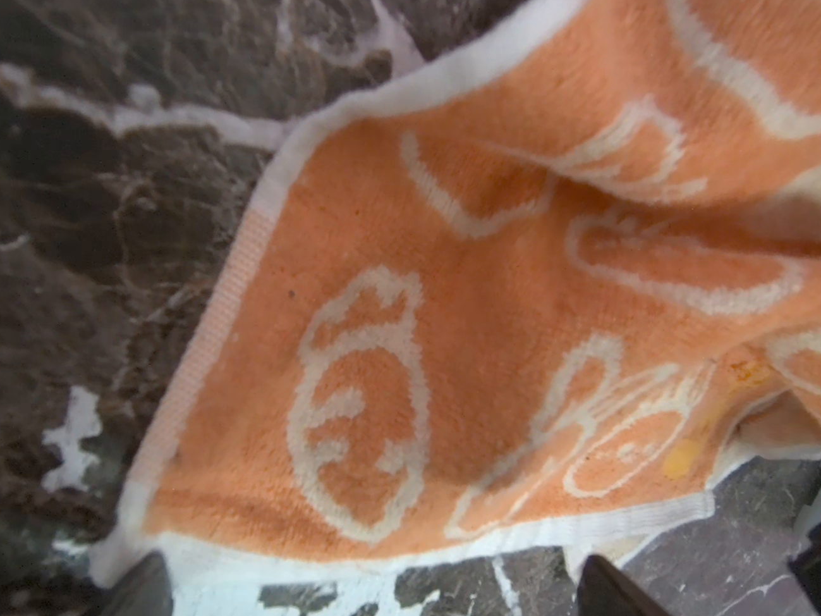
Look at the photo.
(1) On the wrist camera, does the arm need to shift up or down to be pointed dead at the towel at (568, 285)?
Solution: Nudge it up.
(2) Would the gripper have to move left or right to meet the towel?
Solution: From what I can see, right.
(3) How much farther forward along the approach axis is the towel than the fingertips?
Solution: Still 3.3 cm.
